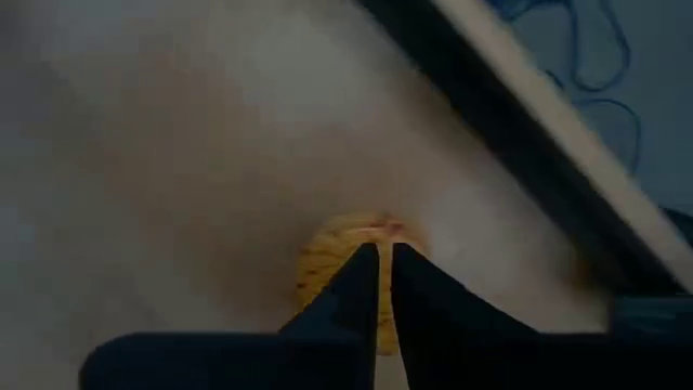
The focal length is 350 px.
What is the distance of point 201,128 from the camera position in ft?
0.570

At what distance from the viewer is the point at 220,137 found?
0.174m

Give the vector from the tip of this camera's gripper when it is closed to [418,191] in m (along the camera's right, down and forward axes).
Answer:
(0.022, -0.021, 0.060)

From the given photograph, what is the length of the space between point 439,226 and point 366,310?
4.53 inches

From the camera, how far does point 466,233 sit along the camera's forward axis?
0.174m

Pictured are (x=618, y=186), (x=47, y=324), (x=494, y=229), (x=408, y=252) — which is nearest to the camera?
(x=408, y=252)

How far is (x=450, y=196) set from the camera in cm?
16.8

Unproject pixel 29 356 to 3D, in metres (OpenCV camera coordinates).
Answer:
(-0.213, 0.107, 0.233)

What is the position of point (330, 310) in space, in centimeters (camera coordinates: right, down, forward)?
(-0.3, 2.1, 6.4)

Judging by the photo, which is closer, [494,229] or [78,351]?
[494,229]

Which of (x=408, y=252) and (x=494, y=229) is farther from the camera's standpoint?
(x=494, y=229)

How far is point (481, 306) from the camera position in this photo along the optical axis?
0.219 ft

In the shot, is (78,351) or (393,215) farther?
(78,351)

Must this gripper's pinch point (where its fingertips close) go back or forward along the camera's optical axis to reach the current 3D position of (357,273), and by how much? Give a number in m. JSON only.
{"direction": "back", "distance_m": 0.029}

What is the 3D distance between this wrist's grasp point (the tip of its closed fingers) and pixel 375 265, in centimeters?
2.1

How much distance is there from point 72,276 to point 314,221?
15.6 centimetres

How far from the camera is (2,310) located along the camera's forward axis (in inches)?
8.83

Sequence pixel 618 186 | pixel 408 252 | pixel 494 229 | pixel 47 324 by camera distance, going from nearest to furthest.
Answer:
pixel 408 252, pixel 618 186, pixel 494 229, pixel 47 324

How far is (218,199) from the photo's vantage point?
18.4 centimetres

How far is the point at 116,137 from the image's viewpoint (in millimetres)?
181

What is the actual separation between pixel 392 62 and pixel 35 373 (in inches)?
11.95

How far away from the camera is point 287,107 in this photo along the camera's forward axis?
0.544ft

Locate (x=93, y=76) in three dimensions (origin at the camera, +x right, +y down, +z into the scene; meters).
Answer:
(-0.127, -0.059, 0.173)

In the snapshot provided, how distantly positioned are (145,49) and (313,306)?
0.162 m

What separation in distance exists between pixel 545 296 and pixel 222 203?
0.173 m

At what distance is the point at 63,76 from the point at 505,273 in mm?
243

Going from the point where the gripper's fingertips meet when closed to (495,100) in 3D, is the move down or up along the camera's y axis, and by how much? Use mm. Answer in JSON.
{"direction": "up", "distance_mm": 56}
